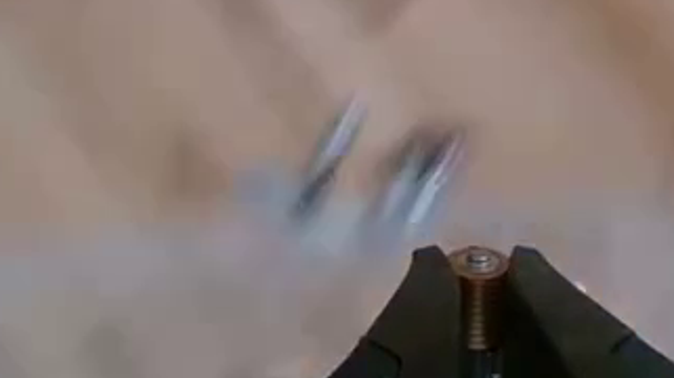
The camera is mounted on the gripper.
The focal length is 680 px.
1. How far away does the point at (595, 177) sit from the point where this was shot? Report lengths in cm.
30.9
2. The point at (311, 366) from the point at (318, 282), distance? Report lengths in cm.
4.4
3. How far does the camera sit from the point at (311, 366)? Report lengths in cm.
35.7
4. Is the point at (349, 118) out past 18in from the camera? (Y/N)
N.
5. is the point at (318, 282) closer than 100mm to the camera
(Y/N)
N.
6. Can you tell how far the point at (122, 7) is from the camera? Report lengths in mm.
377
